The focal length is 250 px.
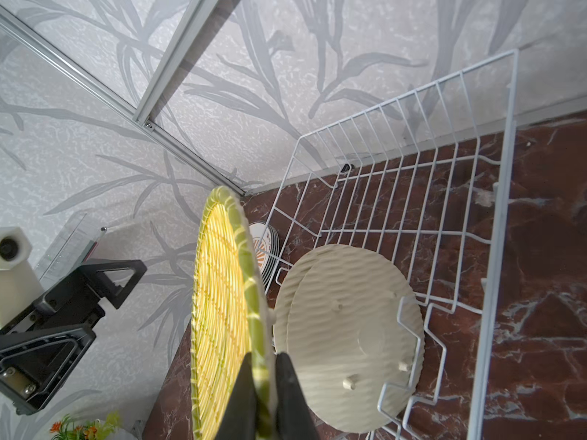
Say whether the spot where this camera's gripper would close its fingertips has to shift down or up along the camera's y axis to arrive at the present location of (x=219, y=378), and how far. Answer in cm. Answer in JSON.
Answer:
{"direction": "down", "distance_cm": 4.7}

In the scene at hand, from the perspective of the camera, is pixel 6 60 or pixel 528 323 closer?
pixel 528 323

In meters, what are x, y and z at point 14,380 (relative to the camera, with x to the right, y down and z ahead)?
(-0.220, 0.118, 0.168)

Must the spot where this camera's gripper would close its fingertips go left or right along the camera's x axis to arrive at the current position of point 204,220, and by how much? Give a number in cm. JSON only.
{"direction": "left", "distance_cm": 5.8}

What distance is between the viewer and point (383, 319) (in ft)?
0.919

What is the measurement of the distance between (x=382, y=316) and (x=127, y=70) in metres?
0.724

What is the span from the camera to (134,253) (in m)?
0.689

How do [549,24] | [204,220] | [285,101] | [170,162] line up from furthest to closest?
[170,162]
[285,101]
[549,24]
[204,220]

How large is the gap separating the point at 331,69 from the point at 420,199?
0.246 meters

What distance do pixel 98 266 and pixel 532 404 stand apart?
45.6 cm

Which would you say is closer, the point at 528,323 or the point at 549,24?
the point at 528,323

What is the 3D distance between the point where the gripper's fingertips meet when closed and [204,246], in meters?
0.124

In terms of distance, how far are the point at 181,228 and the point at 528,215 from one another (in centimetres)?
79.6

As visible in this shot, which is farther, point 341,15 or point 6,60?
point 6,60

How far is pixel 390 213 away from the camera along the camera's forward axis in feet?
1.447

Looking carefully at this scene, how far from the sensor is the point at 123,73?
0.573 metres

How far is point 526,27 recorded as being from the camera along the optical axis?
1.063 ft

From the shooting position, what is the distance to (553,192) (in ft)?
1.041

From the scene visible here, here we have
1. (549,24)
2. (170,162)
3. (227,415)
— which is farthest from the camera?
(170,162)

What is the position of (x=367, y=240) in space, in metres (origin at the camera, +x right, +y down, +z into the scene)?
(0.123, 0.033, 0.444)

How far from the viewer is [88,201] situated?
24.28 inches

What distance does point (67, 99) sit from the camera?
1.940 feet

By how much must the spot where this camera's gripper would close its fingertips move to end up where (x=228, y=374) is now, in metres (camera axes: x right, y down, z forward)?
(-0.029, 0.036, 0.051)

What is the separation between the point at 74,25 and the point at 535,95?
847 millimetres

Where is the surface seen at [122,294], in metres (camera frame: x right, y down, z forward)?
(-0.211, 0.086, 0.281)

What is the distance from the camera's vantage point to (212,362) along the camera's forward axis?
0.174m

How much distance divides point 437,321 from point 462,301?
0.118 ft
